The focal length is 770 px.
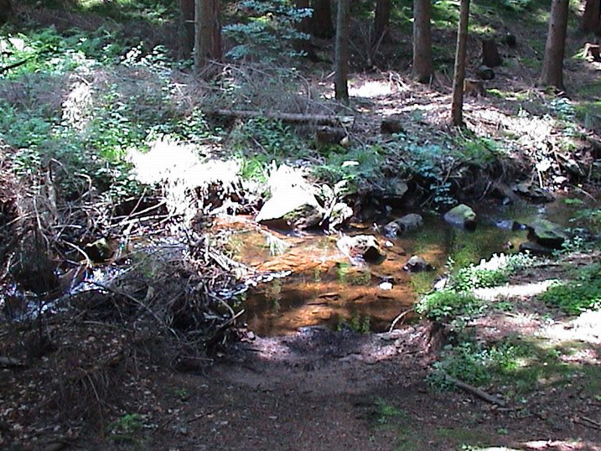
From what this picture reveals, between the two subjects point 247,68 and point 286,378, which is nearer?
point 286,378

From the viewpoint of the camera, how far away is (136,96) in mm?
14966

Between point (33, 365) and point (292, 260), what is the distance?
19.0ft

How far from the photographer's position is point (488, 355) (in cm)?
700

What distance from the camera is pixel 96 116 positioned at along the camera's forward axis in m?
14.0

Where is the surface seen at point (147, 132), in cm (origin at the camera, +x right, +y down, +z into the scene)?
(-283, -172, 1422)

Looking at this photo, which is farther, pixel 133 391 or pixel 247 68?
pixel 247 68

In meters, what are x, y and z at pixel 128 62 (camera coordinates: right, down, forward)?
(-3.63, -3.44, 16.30)

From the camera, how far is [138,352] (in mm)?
6844

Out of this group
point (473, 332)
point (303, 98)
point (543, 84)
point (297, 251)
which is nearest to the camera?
point (473, 332)

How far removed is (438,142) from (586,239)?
184 inches

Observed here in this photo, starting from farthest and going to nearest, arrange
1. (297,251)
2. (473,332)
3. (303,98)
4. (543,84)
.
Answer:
(543,84) > (303,98) > (297,251) > (473,332)

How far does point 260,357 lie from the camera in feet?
26.6

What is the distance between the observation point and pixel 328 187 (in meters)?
13.9

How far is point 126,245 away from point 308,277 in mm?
2575

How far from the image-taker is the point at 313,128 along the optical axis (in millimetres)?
15508

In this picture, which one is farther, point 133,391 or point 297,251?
point 297,251

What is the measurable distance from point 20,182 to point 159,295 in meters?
3.96

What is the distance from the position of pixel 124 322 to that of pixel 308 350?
7.18 ft

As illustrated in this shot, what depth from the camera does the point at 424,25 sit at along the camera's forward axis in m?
18.8

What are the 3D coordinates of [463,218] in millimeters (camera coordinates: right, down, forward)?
(2863, -124, 13686)

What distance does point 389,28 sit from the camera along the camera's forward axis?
22785mm

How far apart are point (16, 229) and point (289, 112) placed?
7.98 metres
